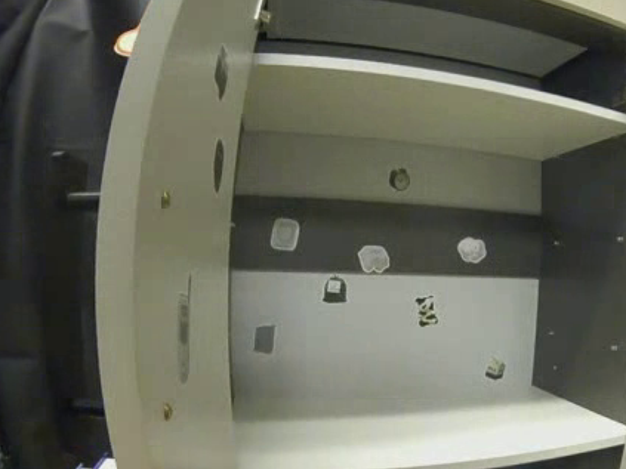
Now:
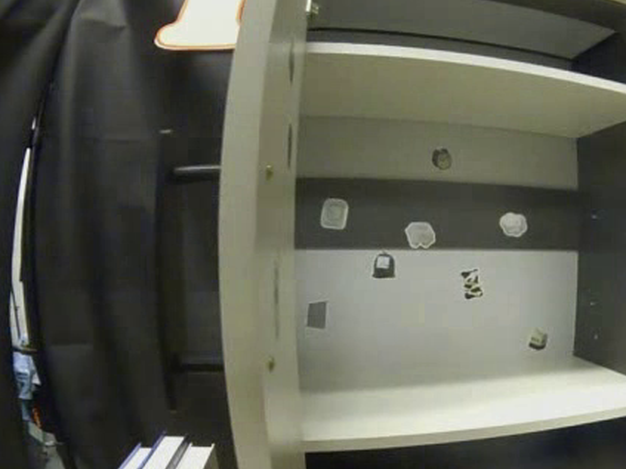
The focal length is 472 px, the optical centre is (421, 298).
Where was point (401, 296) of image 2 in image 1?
[352, 322]
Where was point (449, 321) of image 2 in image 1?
[401, 349]
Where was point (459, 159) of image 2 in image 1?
[418, 179]
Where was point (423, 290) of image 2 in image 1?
[376, 316]
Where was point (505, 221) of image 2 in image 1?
[463, 246]
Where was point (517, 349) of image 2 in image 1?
[473, 380]
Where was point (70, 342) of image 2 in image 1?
[15, 356]
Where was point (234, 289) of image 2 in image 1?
[117, 334]
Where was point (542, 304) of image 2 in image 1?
[500, 333]
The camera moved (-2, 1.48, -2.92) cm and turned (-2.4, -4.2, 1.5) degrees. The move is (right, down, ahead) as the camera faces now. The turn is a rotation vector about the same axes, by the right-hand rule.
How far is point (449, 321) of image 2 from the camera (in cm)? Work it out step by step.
In image 1: (401, 349)
Lens distortion: too large to triangulate
Estimated depth ≈ 73.7 cm
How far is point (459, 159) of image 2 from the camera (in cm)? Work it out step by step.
In image 1: (418, 179)
Lens distortion: too large to triangulate
Estimated depth ≈ 71.1 cm
